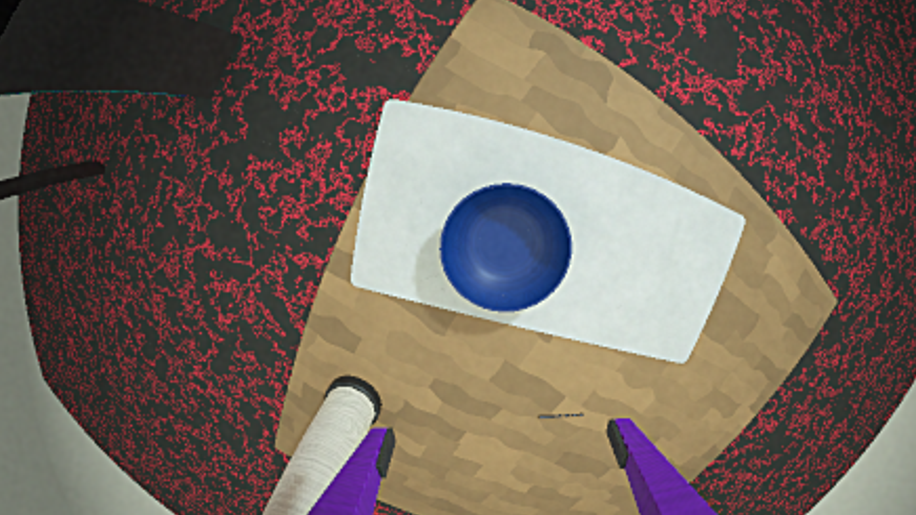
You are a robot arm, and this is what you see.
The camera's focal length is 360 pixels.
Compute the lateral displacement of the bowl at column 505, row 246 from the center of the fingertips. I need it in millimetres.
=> Right 14 mm
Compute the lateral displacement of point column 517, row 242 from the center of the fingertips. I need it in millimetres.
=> Right 29 mm
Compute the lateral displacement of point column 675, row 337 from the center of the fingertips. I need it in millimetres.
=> Right 264 mm
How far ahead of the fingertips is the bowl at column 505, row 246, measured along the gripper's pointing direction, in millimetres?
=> 318 mm
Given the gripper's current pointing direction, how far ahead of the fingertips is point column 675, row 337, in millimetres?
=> 318 mm
